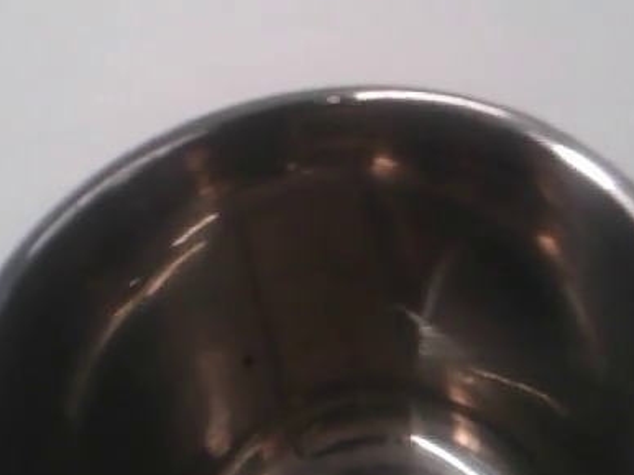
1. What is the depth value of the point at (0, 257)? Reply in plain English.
In camera coordinates, the point at (0, 257) has a depth of 7.6 in.
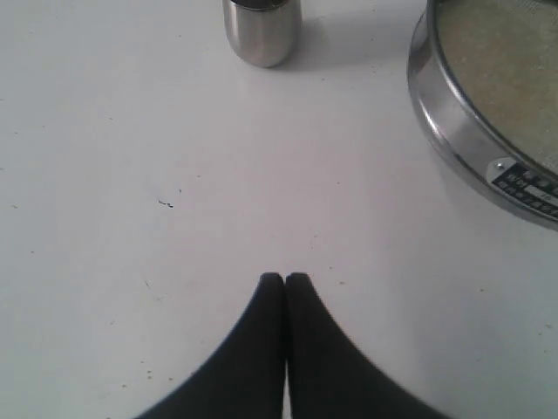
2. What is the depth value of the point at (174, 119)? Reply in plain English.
In camera coordinates, the point at (174, 119) has a depth of 16.0 in.
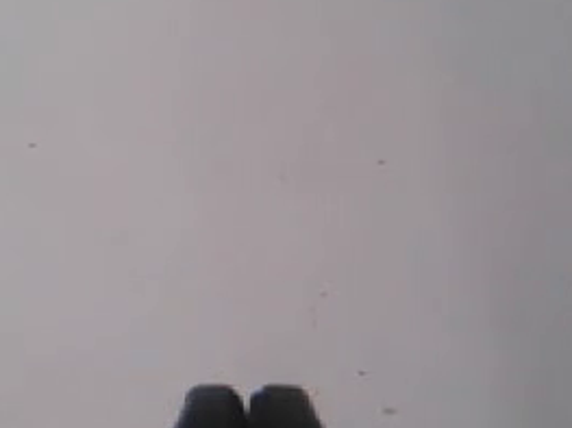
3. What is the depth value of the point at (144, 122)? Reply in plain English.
In camera coordinates, the point at (144, 122) has a depth of 14.9 in.
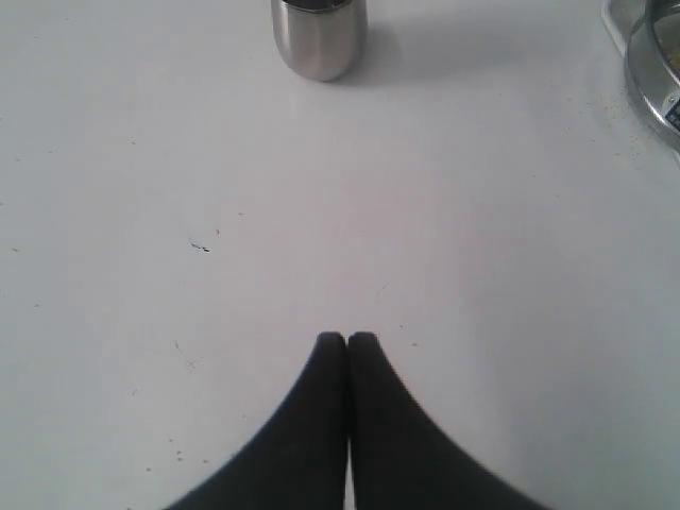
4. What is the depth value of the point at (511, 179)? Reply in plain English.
In camera coordinates, the point at (511, 179) has a depth of 15.2 in.
